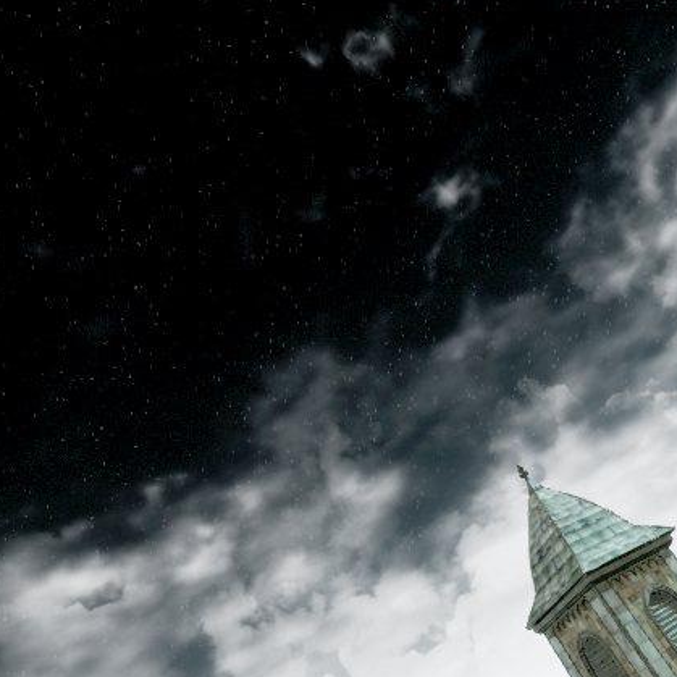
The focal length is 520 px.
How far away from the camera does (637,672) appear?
56.3ft

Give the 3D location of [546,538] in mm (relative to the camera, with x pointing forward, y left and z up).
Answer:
(22356, -10457, -10266)

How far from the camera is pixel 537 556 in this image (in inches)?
905

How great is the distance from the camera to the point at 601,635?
18.7 m

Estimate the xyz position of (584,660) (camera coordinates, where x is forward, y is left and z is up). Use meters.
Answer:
(19.68, -10.99, -14.41)

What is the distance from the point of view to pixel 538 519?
2336 centimetres

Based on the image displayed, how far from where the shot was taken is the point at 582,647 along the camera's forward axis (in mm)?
19746

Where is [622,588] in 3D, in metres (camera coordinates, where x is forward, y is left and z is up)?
(18.83, -12.15, -10.96)

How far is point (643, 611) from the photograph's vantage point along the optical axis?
18.2 metres

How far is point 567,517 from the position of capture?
72.8 ft

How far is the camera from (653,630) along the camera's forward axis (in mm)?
17619

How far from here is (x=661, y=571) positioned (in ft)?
64.2
